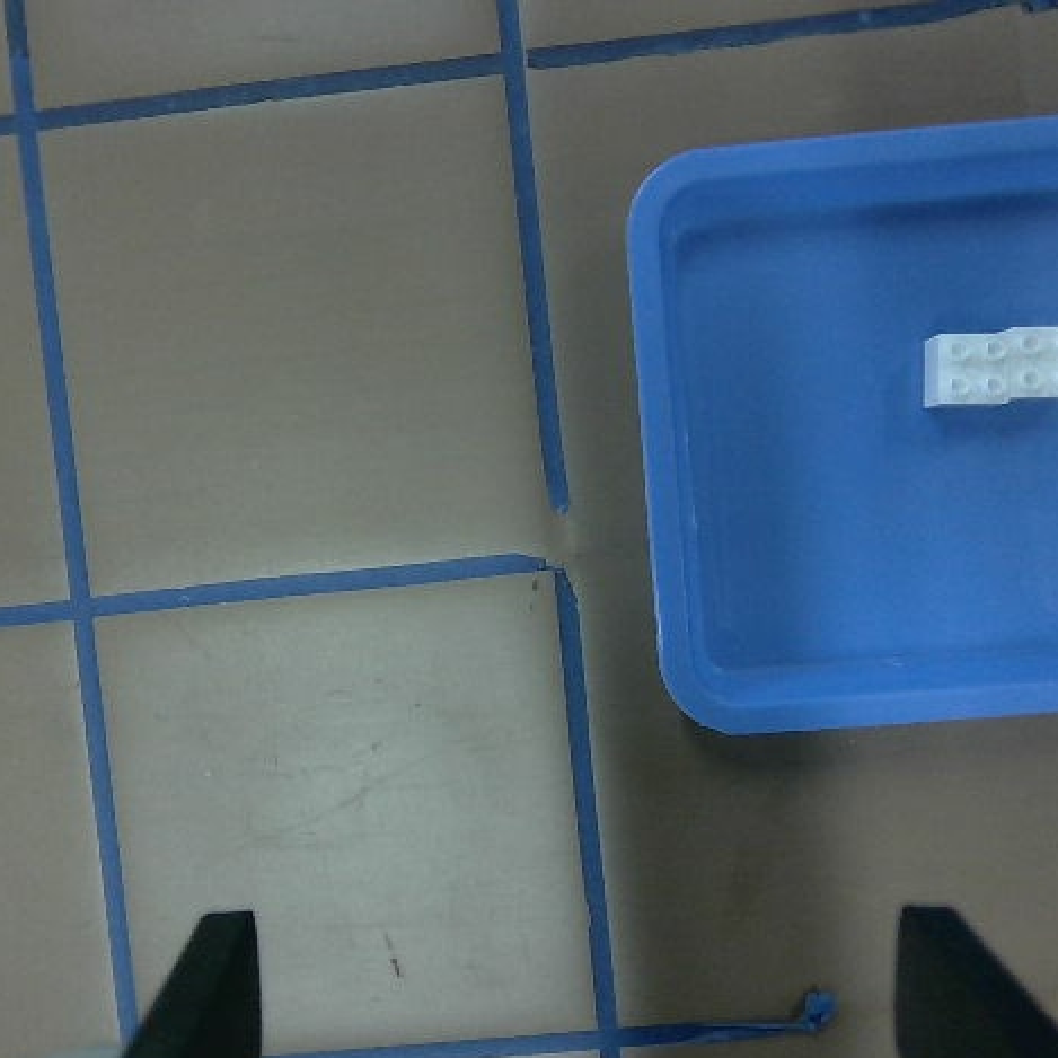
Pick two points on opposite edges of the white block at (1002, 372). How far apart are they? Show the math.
Actual size ≈ 3.2 cm
Edge pixels: (1000, 333), (1004, 403)
Size in pixels = √((1004 − 1000)² + (403 − 333)²) = 70 px
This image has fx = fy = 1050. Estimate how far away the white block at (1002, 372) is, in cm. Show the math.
Depth = focal length × actual size / size in pixels = 1050 × 3.2 / 70 = 48.0 cm
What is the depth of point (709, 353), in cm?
50.1
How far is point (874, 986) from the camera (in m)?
0.511
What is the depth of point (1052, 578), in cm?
49.8
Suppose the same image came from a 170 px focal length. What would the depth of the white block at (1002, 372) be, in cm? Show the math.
Depth = focal length × actual size / size in pixels = 170 × 3.2 / 70 = 7.8 cm
